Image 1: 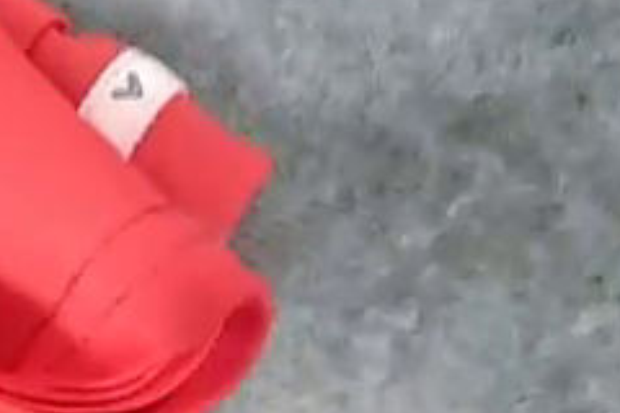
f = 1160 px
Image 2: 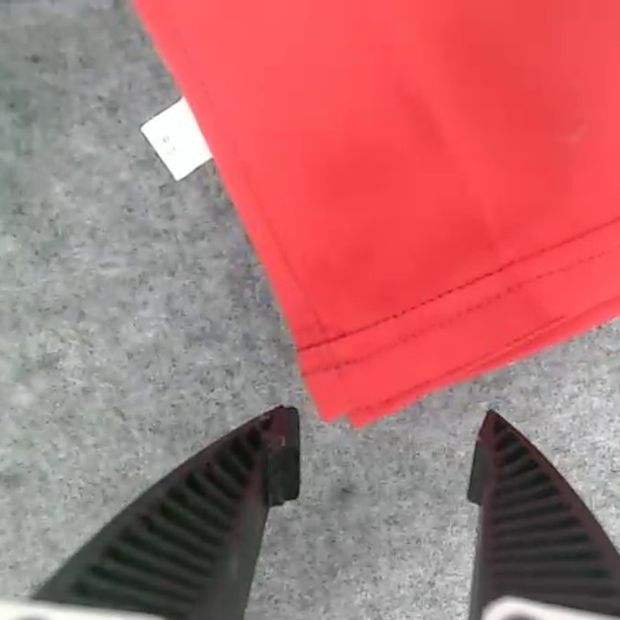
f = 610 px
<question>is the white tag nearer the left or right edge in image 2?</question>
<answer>left</answer>
